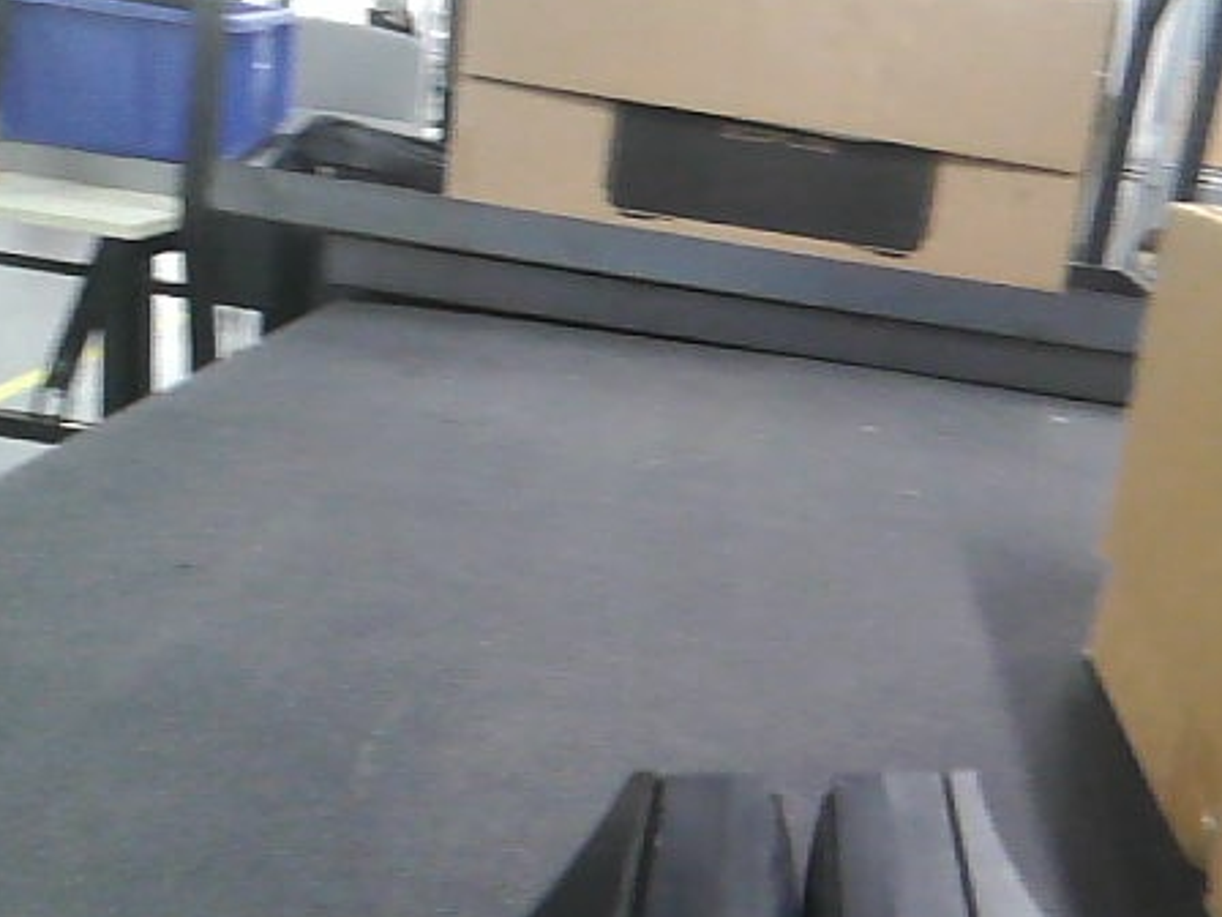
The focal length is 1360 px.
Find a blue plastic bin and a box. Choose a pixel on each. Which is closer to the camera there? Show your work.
Blue plastic bin: pixel (102, 69), depth ≈ 147.2 cm
Box: pixel (672, 75), depth ≈ 103.4 cm
Comparison: 103.4 < 147.2
Answer: box
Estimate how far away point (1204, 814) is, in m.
0.420
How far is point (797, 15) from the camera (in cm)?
103.4
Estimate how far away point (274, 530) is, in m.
0.603
